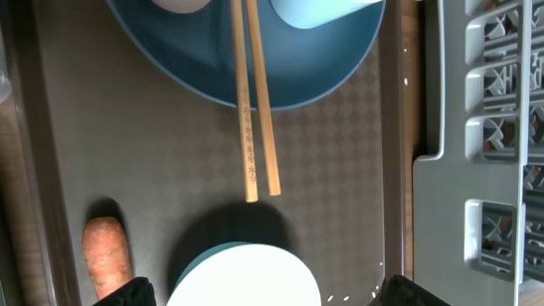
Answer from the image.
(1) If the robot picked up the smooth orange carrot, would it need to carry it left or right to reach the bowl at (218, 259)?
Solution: right
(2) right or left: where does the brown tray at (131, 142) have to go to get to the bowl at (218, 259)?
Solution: right
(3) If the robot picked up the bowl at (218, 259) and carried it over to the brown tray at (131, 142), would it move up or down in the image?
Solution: up
